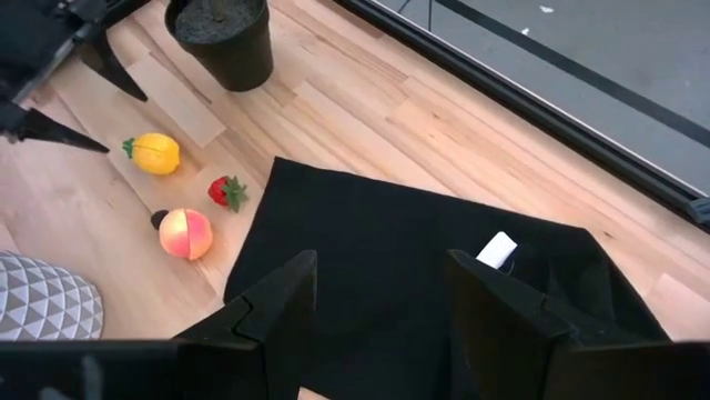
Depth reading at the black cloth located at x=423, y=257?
369 millimetres.
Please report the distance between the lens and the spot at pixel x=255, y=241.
393 millimetres.
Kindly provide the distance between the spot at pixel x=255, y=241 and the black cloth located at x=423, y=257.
179 millimetres.
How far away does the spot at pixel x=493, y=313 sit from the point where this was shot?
79 millimetres.
